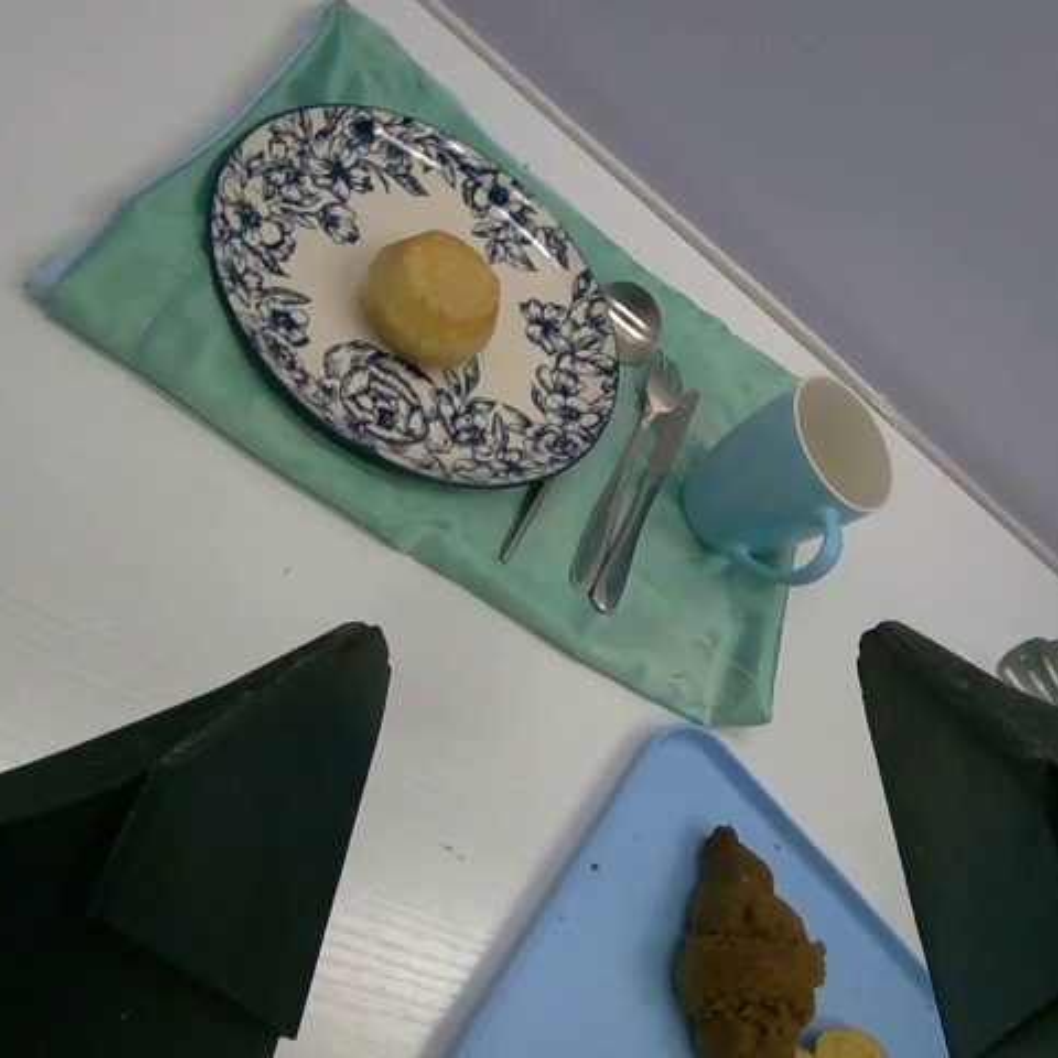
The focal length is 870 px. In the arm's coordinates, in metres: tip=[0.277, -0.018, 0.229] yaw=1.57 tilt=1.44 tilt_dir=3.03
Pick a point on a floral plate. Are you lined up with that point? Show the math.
Floral plate: pixel (325, 186)
Spot straight below the gripper: (251, 832)
Offset right in the image ≈ -0.035 m (as if seen from straight overhead; perspective puts the point's pixel right of the landing spot)
Offset up in the image ≈ 0.297 m
Image right, in the arm's axes = (cos(yaw), sin(yaw)) = (cos(1.57), sin(1.57)) = (0.001, 1.000)
Image up, in the arm's axes = (-sin(yaw), cos(yaw)) = (-1.000, 0.001)
Move = offset right · image right + offset up · image up = -0.035 · (0.001, 1.000) + 0.297 · (-1.000, 0.001) = (-0.297, -0.035) m
New position = tip + move = (0.277, -0.018) + (-0.297, -0.035) = (-0.020, -0.053) m
Distance to move = √((-0.297)² + (-0.035)²) = 0.299 m
Lined up (within 0.02 m)? 0.299 ≥ 0.02, so no
